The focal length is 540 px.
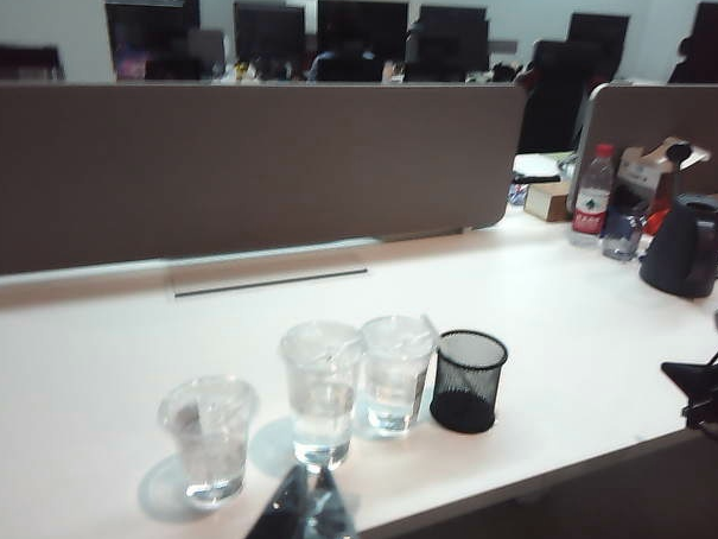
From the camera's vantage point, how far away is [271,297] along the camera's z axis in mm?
985

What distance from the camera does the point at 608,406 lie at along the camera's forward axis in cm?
73.3

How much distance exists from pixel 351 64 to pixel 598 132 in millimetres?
2320

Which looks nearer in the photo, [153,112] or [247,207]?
[153,112]

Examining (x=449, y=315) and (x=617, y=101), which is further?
(x=617, y=101)

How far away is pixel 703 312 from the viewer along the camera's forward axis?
995mm

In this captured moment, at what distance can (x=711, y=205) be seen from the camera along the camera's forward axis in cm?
101.7

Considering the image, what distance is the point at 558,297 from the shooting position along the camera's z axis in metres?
1.029

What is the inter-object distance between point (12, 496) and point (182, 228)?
0.593 metres

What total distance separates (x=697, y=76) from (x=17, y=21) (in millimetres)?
3582

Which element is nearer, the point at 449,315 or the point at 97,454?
the point at 97,454

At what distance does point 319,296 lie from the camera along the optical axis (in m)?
0.997

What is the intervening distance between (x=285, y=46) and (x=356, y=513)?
447.6cm

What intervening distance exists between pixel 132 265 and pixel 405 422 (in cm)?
69.4

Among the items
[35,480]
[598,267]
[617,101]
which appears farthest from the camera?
[617,101]

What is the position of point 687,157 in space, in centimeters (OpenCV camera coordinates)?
(72.3, -24.7, 118.6)

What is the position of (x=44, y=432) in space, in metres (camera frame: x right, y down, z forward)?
(-0.375, 0.195, 0.649)

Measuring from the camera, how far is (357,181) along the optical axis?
1152mm

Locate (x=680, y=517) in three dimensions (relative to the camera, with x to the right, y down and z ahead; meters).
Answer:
(0.894, 0.688, 1.491)

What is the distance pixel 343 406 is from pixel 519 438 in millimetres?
243

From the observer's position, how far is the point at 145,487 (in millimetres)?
580

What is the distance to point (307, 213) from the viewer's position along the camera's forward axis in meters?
1.145

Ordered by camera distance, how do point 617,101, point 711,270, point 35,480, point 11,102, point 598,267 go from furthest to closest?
point 617,101 → point 598,267 → point 711,270 → point 11,102 → point 35,480
